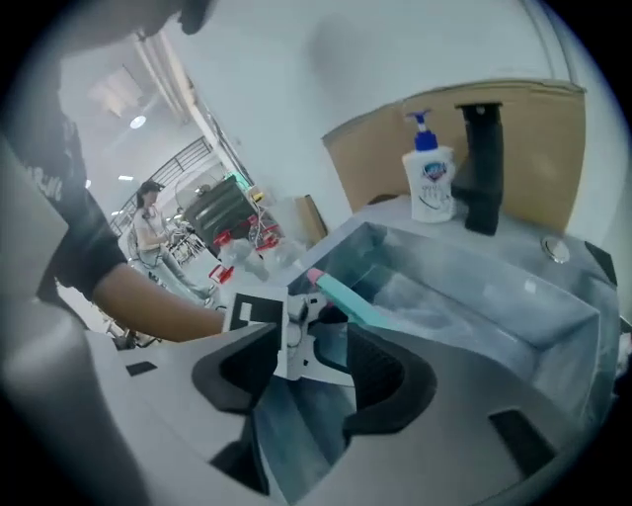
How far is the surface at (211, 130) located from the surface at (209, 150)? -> 0.756 metres
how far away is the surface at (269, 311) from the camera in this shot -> 0.149 metres
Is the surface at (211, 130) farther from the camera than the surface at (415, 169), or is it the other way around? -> the surface at (211, 130)
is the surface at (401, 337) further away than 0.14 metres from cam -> no
